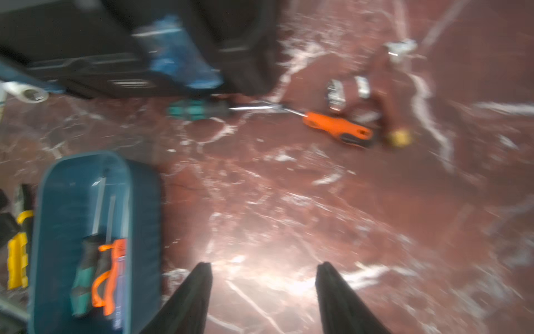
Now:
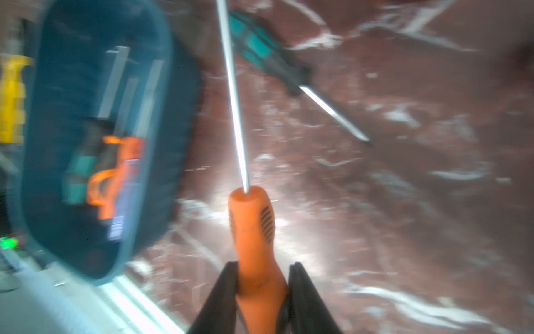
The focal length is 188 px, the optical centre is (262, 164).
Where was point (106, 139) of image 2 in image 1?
[100, 248]
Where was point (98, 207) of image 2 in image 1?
[102, 307]
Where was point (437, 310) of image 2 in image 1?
[358, 274]
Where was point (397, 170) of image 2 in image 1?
[295, 190]
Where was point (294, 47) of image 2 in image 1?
[211, 139]
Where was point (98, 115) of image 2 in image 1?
[92, 233]
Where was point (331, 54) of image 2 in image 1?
[234, 137]
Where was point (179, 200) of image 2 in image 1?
[166, 274]
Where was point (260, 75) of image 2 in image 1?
[197, 163]
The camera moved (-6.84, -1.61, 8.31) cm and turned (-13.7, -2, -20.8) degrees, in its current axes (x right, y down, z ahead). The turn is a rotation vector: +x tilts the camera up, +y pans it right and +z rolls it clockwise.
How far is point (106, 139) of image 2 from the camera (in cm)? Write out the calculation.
Same point in image 1: (100, 248)
Lens distortion: small, but non-square pixels can throw off triangulation
Depth by eye ≈ 22.4 cm
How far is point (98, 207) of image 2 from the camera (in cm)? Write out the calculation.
Same point in image 1: (102, 307)
Lens distortion: small, but non-square pixels can throw off triangulation
Depth by eye ≈ 24.7 cm
